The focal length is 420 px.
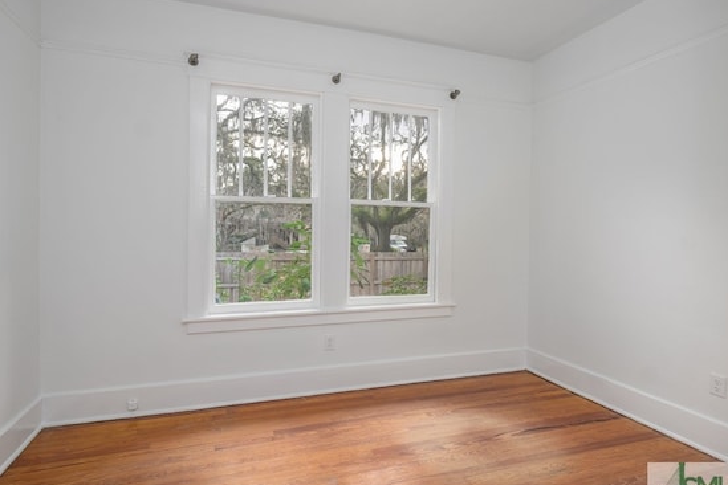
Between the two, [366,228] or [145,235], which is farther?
[366,228]

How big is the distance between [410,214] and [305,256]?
0.96 metres

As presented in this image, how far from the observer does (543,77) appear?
3683mm

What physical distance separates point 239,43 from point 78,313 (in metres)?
2.10

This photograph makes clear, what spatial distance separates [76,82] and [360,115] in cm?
193

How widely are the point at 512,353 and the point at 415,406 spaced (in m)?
1.28

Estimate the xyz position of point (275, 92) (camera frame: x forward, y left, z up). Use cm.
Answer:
(309, 66, 112)

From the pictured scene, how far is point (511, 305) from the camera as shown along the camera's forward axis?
3819mm

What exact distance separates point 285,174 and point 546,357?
266 cm

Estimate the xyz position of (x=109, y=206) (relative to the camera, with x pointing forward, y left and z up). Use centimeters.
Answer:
(269, 164, 24)

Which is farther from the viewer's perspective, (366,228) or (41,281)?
(366,228)

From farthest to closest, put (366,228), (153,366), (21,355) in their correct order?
(366,228)
(153,366)
(21,355)

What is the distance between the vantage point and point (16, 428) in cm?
228

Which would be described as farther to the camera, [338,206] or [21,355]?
[338,206]

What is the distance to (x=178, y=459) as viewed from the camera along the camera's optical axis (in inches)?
89.6

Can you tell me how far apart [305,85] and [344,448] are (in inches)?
96.7

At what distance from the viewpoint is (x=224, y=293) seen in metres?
3.06

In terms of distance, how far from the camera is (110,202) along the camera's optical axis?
106 inches

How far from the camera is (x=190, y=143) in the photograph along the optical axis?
2848mm

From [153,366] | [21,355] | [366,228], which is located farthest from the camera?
[366,228]

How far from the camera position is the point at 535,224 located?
380cm

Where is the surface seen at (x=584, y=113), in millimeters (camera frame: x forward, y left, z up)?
(3275, -1708, 1005)

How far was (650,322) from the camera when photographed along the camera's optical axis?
2799 mm
